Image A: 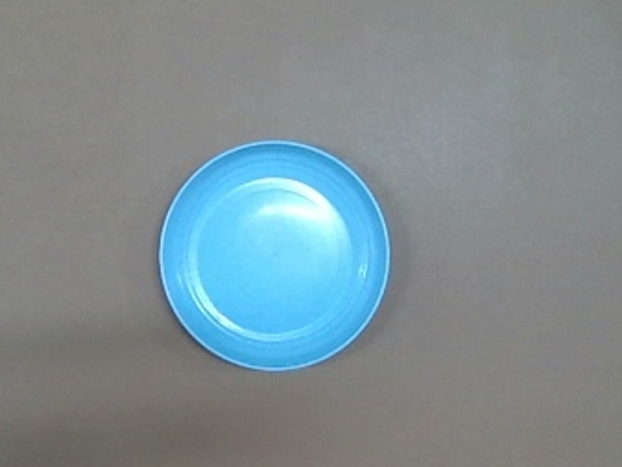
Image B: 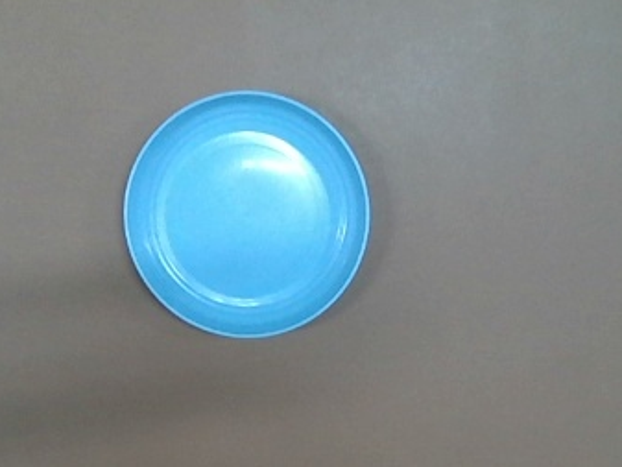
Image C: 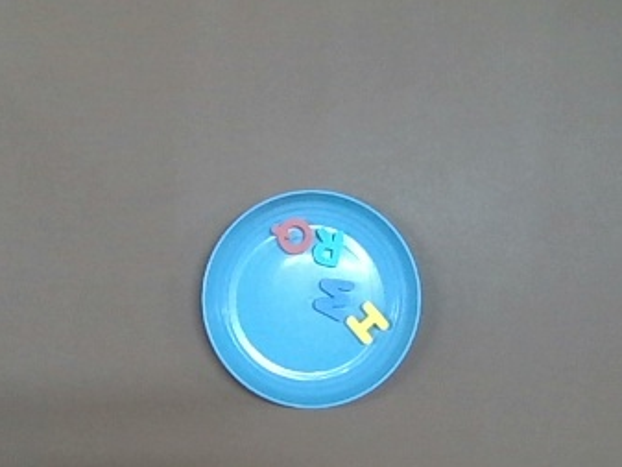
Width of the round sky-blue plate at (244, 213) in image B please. The round sky-blue plate at (244, 213) in image B is roughly 7.9 in across.
